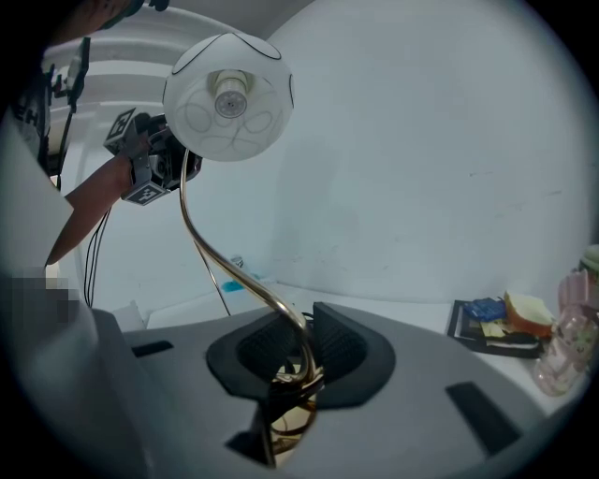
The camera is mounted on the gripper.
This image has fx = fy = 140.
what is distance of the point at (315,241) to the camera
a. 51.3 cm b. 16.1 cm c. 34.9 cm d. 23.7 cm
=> a. 51.3 cm
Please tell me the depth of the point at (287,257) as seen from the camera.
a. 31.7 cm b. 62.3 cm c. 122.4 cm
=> b. 62.3 cm
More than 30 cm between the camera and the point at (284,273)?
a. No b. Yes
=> b. Yes
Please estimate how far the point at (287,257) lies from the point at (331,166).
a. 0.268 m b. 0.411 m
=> b. 0.411 m
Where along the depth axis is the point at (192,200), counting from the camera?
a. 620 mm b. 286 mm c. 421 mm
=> a. 620 mm
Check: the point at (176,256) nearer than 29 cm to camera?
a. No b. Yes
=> a. No
